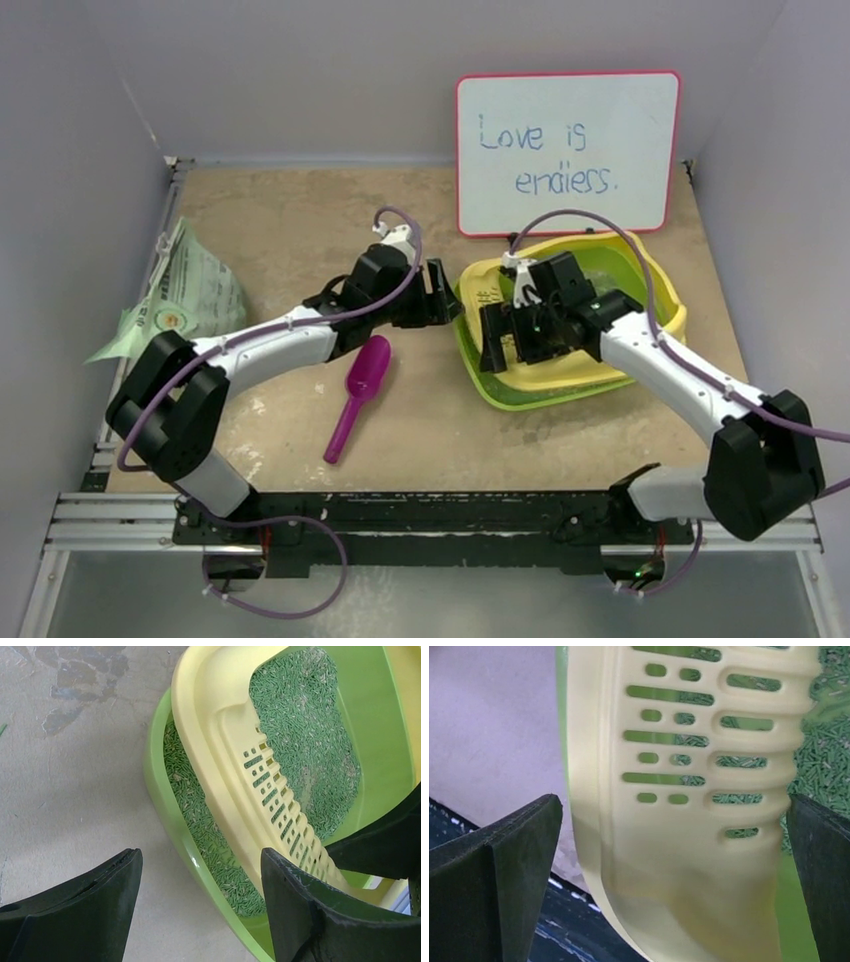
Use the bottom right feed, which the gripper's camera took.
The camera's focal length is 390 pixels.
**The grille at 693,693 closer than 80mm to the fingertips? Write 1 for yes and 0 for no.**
1

